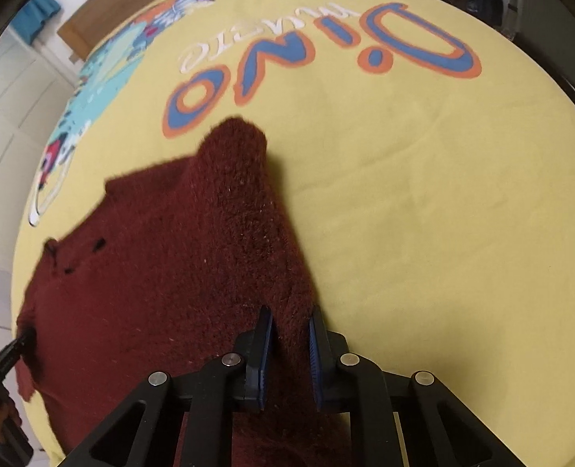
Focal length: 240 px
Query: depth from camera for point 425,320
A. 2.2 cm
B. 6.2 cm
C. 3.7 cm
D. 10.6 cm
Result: D
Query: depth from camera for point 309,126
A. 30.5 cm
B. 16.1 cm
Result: B
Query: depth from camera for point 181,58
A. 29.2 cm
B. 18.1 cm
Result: A
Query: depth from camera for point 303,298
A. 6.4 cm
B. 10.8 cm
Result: B
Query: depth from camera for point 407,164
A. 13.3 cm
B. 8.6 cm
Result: A
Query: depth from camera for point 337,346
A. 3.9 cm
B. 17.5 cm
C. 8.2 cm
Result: C
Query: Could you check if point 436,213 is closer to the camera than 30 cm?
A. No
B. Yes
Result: B
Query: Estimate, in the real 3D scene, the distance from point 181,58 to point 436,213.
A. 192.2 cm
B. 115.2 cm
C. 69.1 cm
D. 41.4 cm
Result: D
